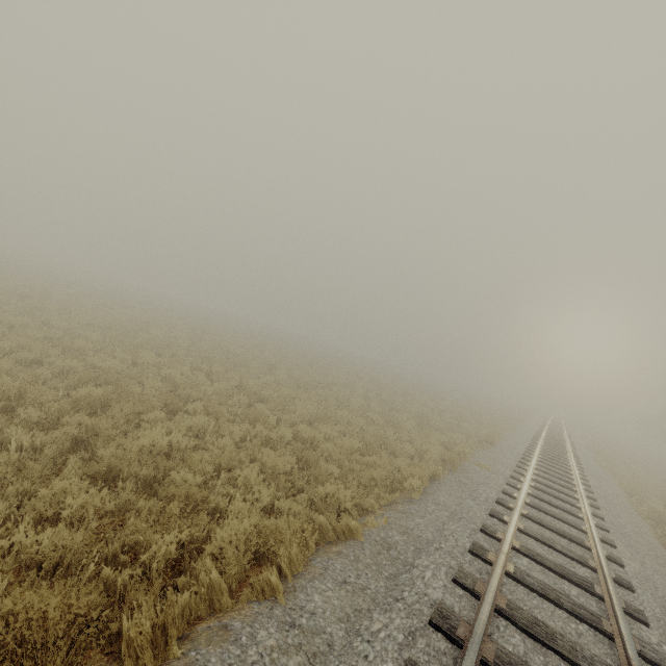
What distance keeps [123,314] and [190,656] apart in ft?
74.3

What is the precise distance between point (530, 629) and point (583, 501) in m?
7.98

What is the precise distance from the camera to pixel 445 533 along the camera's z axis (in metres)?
6.19

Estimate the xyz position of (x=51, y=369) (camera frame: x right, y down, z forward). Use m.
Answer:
(-7.52, 0.99, 8.90)

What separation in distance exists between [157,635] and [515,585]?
4976 millimetres

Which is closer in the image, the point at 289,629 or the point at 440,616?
the point at 289,629

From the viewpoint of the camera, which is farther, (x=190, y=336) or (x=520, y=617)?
(x=190, y=336)

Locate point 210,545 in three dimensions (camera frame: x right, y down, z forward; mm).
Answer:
(-1586, 2761, 4320)

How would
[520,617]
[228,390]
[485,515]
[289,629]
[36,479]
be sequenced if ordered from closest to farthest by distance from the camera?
[289,629], [520,617], [36,479], [485,515], [228,390]

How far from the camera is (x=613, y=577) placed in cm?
619

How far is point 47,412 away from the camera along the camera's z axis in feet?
21.9

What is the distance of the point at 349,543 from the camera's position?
5188 millimetres

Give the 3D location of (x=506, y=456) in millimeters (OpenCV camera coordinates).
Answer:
(7557, 5378, 14523)

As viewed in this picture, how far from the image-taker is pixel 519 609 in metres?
4.47

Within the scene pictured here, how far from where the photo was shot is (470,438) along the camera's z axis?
16984 mm

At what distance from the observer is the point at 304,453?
8.01 meters

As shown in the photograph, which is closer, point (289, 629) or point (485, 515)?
point (289, 629)

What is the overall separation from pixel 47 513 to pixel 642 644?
803cm

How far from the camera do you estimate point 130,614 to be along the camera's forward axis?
3.10m

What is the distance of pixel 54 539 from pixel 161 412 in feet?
14.1

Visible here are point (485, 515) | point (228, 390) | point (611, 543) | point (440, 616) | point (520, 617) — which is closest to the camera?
point (440, 616)

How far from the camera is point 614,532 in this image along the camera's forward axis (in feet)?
29.0
